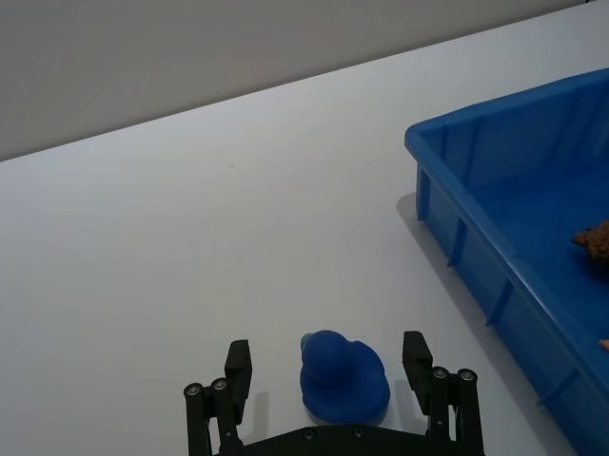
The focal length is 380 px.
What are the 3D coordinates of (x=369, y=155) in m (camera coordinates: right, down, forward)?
(0.058, -0.061, 0.341)

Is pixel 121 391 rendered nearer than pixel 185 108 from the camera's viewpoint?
Yes

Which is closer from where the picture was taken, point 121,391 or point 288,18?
point 121,391

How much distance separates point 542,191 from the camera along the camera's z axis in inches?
10.90

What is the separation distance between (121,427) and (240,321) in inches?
3.47

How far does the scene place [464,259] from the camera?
8.98 inches

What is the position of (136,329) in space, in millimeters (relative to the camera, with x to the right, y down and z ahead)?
(-115, 72, 252)

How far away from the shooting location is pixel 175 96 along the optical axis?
442 mm

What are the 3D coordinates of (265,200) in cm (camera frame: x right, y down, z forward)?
(-3.5, -1.8, 31.9)

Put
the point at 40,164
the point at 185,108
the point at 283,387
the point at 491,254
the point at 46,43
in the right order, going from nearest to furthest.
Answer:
the point at 491,254
the point at 283,387
the point at 46,43
the point at 40,164
the point at 185,108

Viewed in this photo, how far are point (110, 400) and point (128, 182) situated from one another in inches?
8.12

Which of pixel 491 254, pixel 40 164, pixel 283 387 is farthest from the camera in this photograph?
pixel 40 164

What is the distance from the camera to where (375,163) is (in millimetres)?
333

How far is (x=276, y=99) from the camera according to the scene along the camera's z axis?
0.428 m

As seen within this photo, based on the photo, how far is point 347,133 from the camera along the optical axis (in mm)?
367

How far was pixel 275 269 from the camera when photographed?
0.890 ft

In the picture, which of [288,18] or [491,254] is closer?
[491,254]

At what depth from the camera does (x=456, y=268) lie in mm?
247

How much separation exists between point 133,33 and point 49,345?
31.2cm

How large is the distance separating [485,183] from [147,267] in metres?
0.266

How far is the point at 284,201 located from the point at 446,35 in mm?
338

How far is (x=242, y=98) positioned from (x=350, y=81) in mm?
128

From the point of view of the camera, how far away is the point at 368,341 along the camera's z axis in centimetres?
22.7
